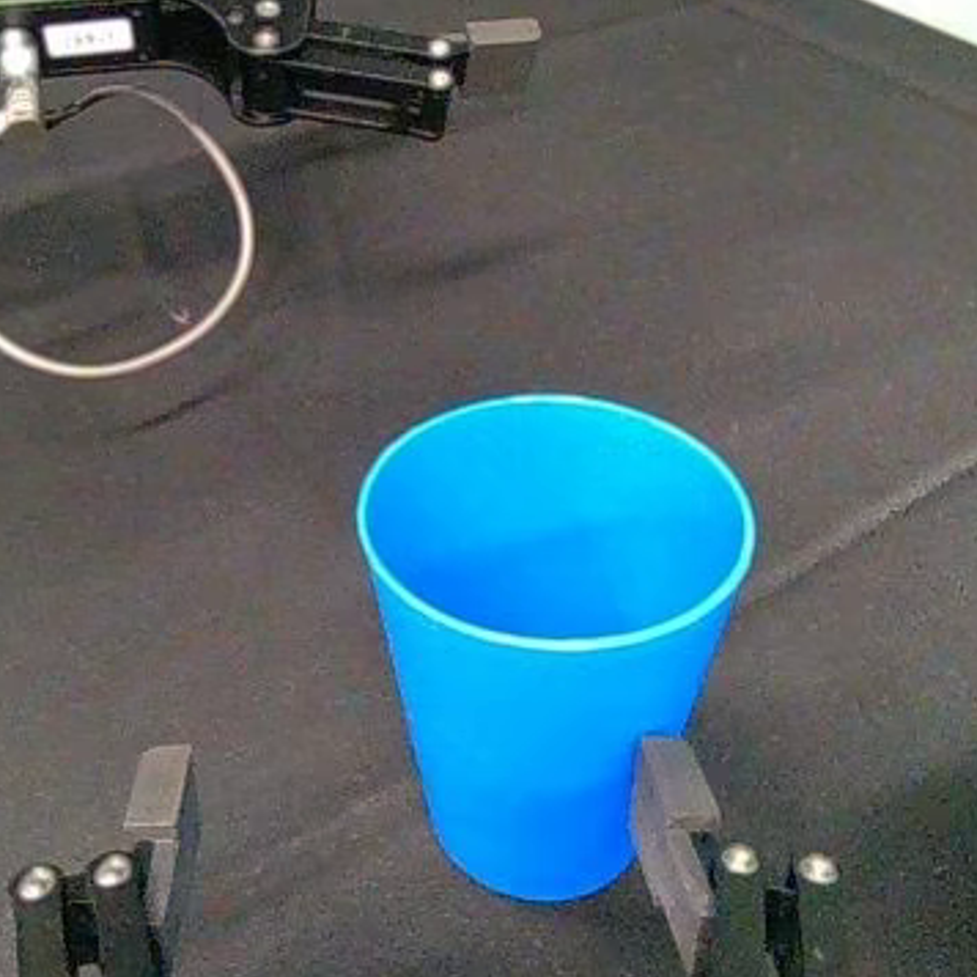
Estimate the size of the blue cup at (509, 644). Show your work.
Physical size ≈ 9.2 cm
Edge pixels: (436, 832), (603, 405)
Size in the image = sqrt((603 - 436)^2 + (832 - 405)^2) = 458 px
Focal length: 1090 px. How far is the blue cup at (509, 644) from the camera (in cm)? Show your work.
Distance = focal length * physical size / size in the image = 1090 * 9.2 / 458 = 21.9 cm
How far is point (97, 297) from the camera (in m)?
0.372
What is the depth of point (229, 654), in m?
0.263
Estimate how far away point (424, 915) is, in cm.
21.5
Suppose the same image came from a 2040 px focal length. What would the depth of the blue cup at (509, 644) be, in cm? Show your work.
Distance = focal length * physical size / size in the image = 2040 * 9.2 / 458 = 41.0 cm
